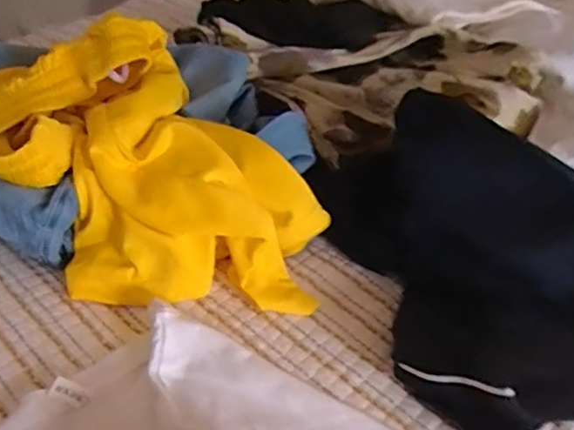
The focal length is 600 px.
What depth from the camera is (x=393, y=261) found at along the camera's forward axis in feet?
1.778

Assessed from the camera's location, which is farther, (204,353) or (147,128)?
(147,128)

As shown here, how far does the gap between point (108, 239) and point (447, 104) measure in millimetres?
318

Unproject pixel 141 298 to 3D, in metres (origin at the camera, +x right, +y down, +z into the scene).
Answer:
(-0.125, 0.072, 0.499)

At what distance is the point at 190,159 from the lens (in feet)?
1.622

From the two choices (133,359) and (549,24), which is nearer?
(133,359)

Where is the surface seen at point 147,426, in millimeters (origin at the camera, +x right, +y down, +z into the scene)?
(-93, 142, 389)

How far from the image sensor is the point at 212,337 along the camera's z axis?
1.479 ft

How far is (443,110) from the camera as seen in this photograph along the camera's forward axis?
1.755ft

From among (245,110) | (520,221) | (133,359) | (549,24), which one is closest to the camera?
(133,359)

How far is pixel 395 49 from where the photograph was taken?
73.2 cm

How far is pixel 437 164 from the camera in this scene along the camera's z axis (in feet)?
1.740

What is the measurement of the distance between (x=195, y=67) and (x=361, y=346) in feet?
1.227

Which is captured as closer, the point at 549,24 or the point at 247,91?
the point at 247,91

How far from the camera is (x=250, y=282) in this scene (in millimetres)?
493

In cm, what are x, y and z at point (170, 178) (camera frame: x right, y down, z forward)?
(-9.7, -3.0, 48.6)

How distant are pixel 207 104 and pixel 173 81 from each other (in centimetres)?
6.0

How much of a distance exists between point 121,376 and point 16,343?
0.086 metres

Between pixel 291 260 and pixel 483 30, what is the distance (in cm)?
48.2

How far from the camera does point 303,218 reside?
52.2cm

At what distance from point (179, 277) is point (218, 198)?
7.3 centimetres

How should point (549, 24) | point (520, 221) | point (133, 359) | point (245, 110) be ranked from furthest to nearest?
point (549, 24)
point (245, 110)
point (520, 221)
point (133, 359)

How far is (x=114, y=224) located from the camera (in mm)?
508
